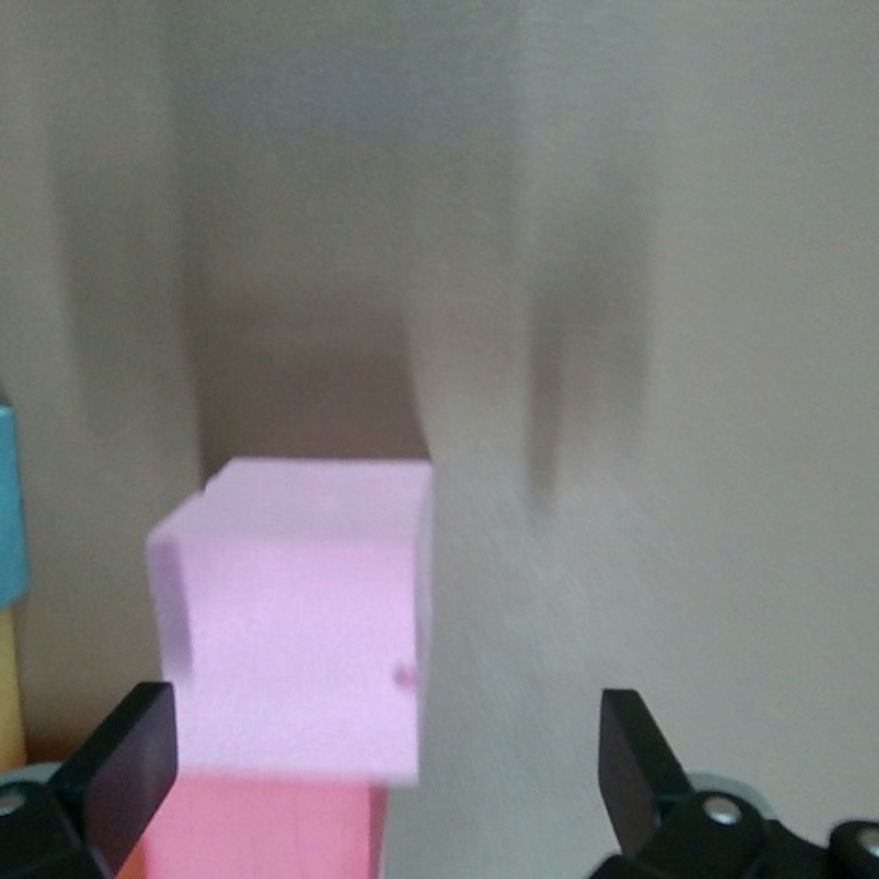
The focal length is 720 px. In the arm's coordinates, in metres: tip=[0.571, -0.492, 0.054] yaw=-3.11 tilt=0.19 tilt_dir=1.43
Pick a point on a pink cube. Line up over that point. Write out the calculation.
Pink cube: at (300, 614)
Spot straight below the gripper: (390, 726)
Gap right in the picture ≈ -0.018 m
Gap up in the picture ≈ 0.030 m
Picture right, in the arm's axes = (cos(yaw), sin(yaw)) = (cos(-3.11), sin(-3.11)) = (-1.000, -0.032)
Picture up, in the arm's axes = (-sin(yaw), cos(yaw)) = (0.032, -1.000)
Move = gap right * picture right + gap up * picture up = -0.018 * (-1.000, -0.032) + 0.030 * (0.032, -1.000) = (0.019, -0.029) m
Goal = tip + move = (0.571, -0.492) + (0.019, -0.029) = (0.590, -0.521) m
Distance to move = sqrt(0.019^2 + (-0.029)^2) = 0.035 m
Lined up already (within 0.02 m)? 0.035 >= 0.02, so no
